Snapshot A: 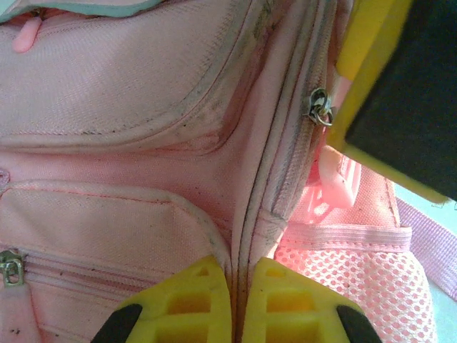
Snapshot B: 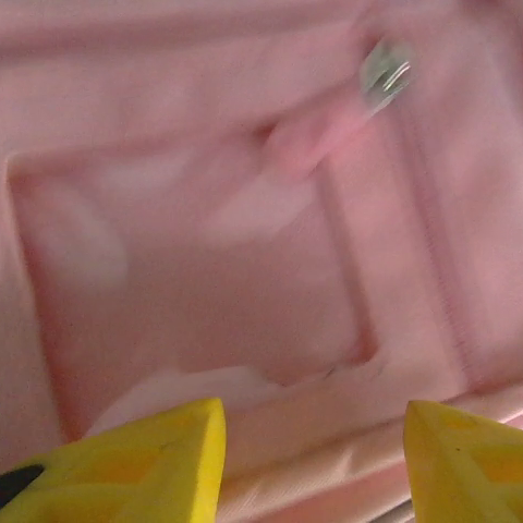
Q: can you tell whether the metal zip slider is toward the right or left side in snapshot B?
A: right
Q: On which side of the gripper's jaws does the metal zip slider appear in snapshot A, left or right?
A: left
